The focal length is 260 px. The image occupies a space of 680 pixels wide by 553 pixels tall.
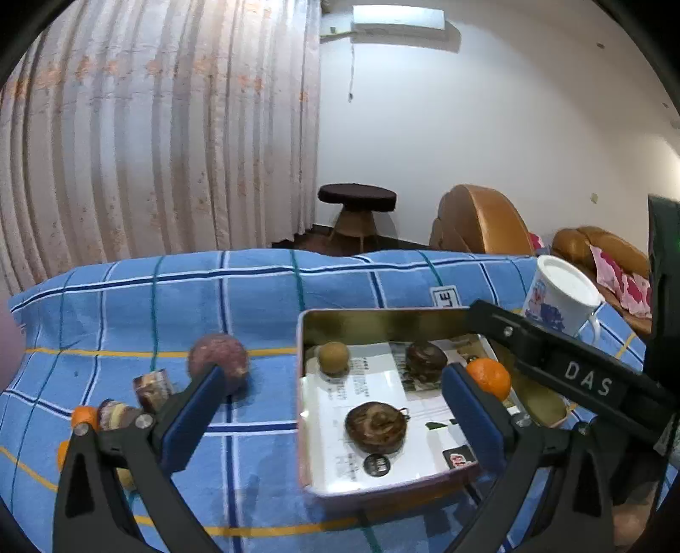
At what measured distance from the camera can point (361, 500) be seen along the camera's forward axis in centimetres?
10.4

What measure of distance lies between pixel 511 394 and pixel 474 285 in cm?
13.9

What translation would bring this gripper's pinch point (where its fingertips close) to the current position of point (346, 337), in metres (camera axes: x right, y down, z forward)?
(0.013, 0.008, 0.108)

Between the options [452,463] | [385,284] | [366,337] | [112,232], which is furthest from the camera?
[112,232]

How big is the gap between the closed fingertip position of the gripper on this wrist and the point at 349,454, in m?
0.082

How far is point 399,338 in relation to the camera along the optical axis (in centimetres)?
24.9

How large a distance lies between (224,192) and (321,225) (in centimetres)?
140.4

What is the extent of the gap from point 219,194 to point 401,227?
1732mm

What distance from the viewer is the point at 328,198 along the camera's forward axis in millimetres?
1826

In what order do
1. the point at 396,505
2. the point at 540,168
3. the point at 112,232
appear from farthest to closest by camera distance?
1. the point at 540,168
2. the point at 112,232
3. the point at 396,505

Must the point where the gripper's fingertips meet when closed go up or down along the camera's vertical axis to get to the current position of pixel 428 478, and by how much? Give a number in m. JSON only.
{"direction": "down", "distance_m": 0.060}

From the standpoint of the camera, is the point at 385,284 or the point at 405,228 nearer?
the point at 385,284

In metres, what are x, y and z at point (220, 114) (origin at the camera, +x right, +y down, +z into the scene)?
(-0.576, -0.910, 1.024)

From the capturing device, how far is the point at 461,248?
4.128 feet

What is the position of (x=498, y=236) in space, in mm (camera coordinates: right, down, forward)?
(724, -238, 948)

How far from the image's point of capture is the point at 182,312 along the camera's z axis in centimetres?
22.5

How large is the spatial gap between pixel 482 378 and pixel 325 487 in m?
0.142

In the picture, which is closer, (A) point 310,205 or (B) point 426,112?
(B) point 426,112

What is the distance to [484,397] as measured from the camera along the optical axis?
0.252 feet

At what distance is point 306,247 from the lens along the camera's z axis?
2.186 meters

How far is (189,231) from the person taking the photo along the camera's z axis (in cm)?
115.2

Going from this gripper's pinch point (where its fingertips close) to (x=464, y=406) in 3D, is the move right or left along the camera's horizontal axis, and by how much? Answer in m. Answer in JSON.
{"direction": "right", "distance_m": 0.051}

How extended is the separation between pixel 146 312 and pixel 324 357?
0.188 meters

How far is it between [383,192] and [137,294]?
1974 millimetres

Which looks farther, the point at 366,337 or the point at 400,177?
the point at 400,177

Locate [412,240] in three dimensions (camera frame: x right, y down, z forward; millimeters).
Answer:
(786, -489, 2428)

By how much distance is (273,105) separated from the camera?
57.55 inches
